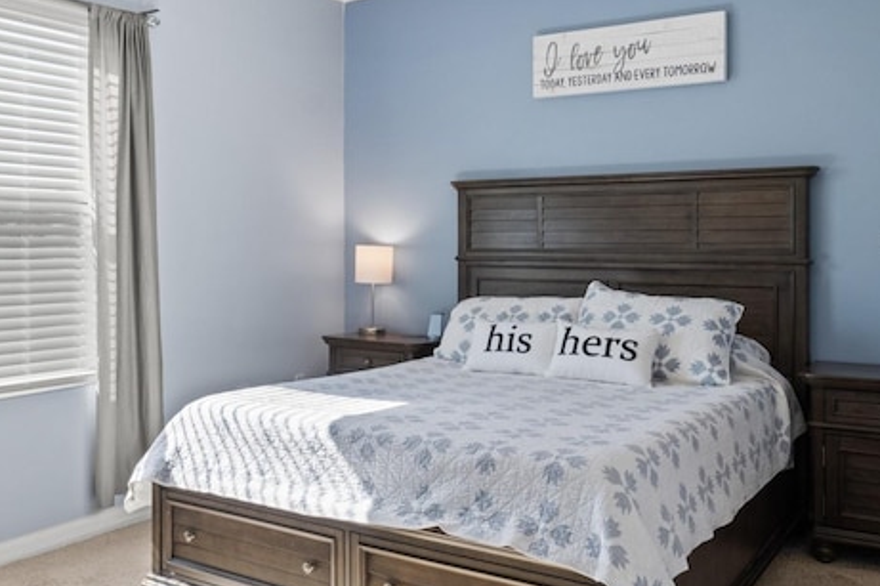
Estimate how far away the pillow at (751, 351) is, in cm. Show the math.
Opposite edges: (732, 347), (770, 356)
True span ~ 17.1 cm
Apparent span = sqrt((770 - 732)**2 + (356 - 347)**2) = 39 px
Focal length ~ 910 px
Depth = focal length * true span / apparent span = 910 * 17.1 / 39 = 399.0 cm
